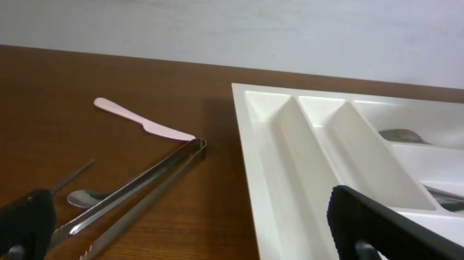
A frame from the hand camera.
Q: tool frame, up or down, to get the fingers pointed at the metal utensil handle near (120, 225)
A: Down.
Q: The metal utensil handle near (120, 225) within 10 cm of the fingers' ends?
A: No.
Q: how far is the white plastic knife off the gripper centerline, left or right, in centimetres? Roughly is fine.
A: 6 cm to the left.
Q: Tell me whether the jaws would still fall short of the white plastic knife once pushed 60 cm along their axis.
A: No.
